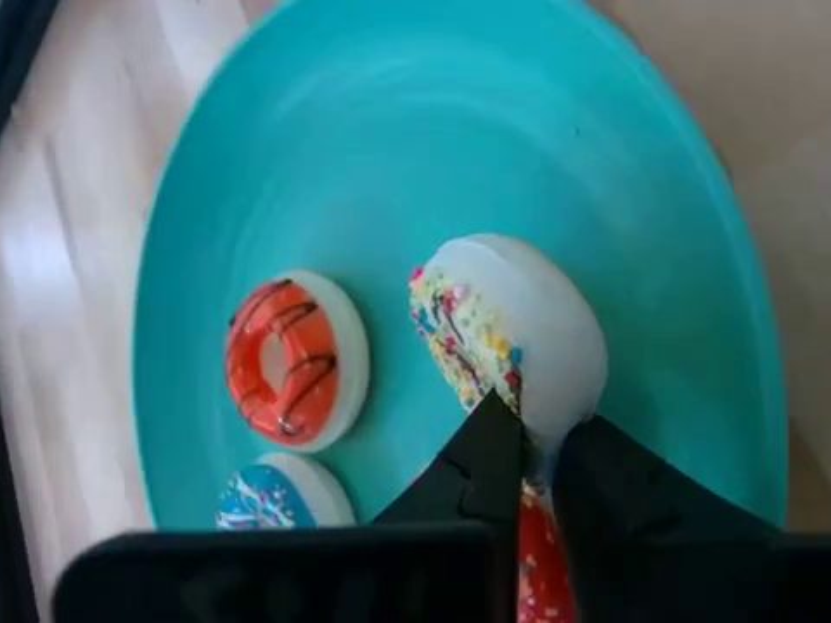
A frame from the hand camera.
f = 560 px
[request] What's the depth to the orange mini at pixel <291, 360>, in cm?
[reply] 14.3cm
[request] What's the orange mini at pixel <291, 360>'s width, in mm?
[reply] 40mm
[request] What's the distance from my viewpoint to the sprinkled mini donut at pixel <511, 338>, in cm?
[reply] 9.3cm
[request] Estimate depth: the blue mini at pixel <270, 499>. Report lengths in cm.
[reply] 15.3cm
